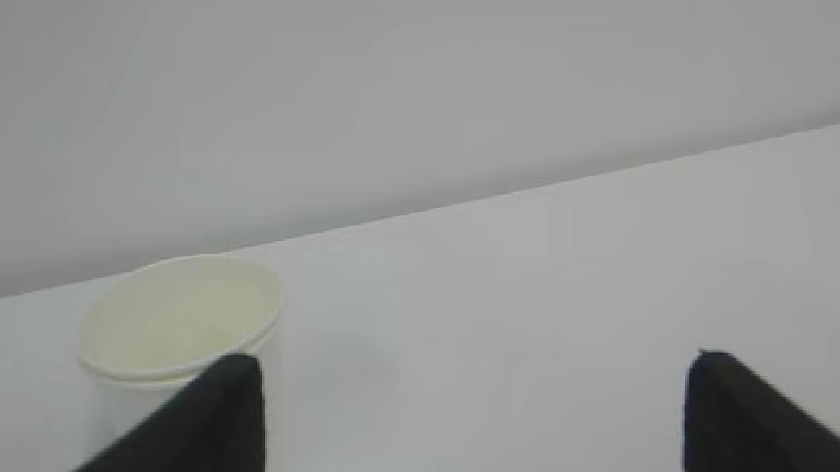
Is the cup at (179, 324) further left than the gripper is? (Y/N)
Y.

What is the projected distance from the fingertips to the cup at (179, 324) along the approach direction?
6.7 inches.

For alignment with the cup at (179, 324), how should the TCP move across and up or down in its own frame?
Left 4.4 inches, down 3.2 inches.

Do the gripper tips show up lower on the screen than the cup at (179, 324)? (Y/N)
Y.

